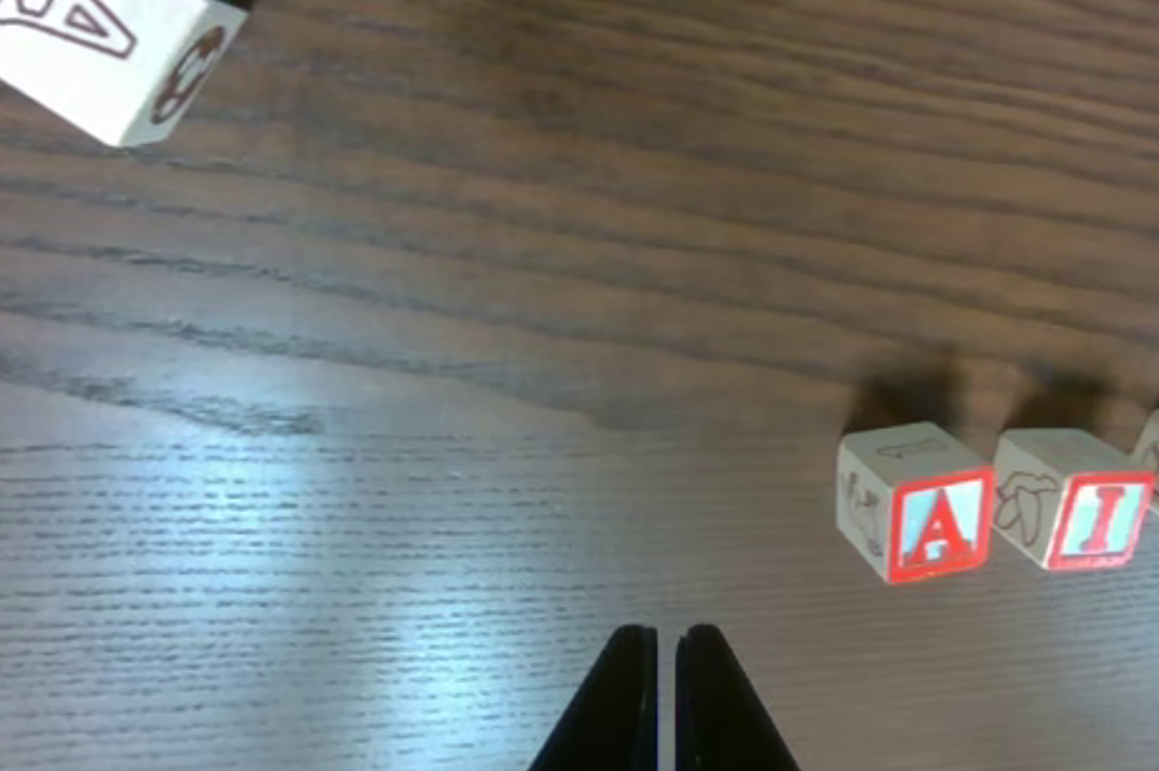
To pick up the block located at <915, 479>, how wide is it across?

1.5 inches

